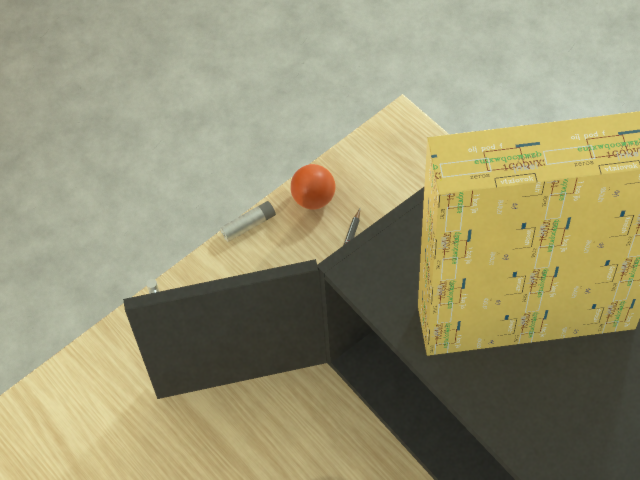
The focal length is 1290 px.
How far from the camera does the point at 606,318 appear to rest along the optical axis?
1.253 m

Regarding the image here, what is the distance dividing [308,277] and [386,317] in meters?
0.096

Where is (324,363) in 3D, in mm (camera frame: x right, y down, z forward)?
(5, 146, 1524)

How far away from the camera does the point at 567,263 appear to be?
114.6 centimetres

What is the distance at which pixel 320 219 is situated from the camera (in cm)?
162.9

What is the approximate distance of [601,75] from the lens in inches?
99.15

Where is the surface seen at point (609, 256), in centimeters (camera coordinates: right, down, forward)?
(25.6, 1.5, 114.4)

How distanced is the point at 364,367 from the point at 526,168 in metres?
0.534

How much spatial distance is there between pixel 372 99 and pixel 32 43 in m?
0.703

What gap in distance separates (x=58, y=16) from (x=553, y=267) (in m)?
1.742

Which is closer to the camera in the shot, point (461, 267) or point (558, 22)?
point (461, 267)

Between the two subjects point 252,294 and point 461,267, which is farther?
point 252,294

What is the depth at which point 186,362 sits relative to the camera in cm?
144.5

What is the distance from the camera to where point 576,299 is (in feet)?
3.968

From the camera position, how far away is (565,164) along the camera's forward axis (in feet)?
3.380

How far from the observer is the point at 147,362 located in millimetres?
1424

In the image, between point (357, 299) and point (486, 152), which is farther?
point (357, 299)
